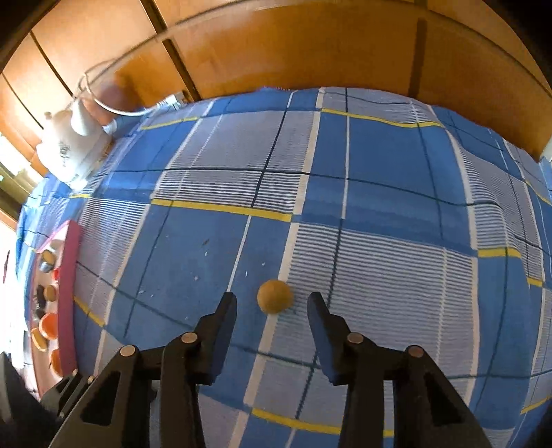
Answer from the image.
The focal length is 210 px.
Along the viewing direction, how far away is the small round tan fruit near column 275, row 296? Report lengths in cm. 13.4
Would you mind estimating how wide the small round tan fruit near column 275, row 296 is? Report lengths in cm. 2.3
